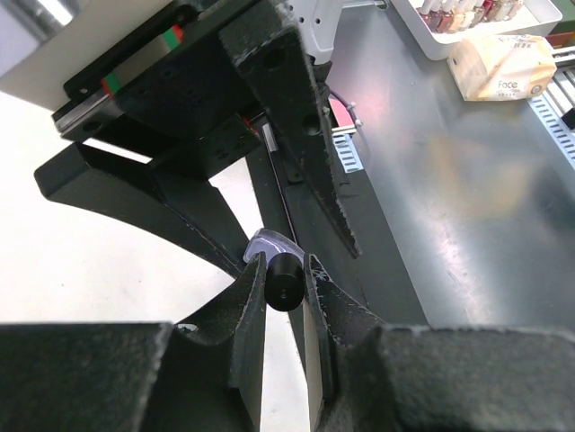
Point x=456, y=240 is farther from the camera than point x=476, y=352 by 46.2 centimetres.
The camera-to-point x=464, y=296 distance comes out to 46.1 centimetres.
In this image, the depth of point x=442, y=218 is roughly 50.7 centimetres.
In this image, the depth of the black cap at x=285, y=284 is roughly 12.5 centimetres.
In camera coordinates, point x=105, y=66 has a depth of 11.4 centimetres.
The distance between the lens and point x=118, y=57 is 11.3 centimetres.
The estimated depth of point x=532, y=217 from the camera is 52.2 centimetres.
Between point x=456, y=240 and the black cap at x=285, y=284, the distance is 43.9 centimetres.
